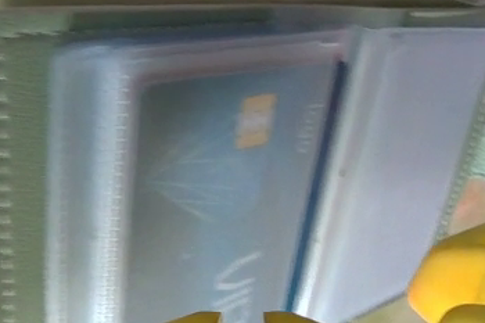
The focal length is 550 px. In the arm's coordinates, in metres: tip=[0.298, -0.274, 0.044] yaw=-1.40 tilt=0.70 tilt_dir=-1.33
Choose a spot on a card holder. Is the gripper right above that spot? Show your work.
Card holder: pixel (14, 204)
Going straight down, the gripper lands at: (186, 255)
Gap right in the picture ≈ -0.027 m
Gap up in the picture ≈ 0.017 m
Picture right, in the arm's axes = (cos(yaw), sin(yaw)) = (cos(-1.40), sin(-1.40)) = (0.170, -0.985)
Picture up, in the arm's axes = (-sin(yaw), cos(yaw)) = (0.985, 0.170)
Move = gap right × picture right + gap up × picture up = -0.027 × (0.170, -0.985) + 0.017 × (0.985, 0.170) = (0.012, 0.029) m
Goal = tip + move = (0.298, -0.274) + (0.012, 0.029) = (0.310, -0.245) m
Length of the move = √(0.012² + 0.029²) = 0.031 m
Lined up (within 0.02 m)? 0.031 ≥ 0.02, so no
